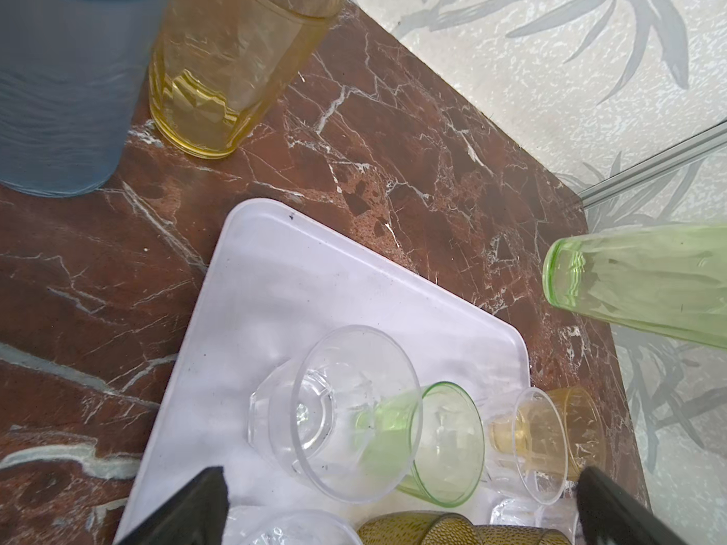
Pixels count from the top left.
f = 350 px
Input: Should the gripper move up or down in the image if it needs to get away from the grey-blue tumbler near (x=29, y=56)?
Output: down
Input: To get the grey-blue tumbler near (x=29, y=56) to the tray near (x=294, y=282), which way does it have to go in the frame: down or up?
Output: down
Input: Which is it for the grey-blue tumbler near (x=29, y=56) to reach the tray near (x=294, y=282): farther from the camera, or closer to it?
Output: farther
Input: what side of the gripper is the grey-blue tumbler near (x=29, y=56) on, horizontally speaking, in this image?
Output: left
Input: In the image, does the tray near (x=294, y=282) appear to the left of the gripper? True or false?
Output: true
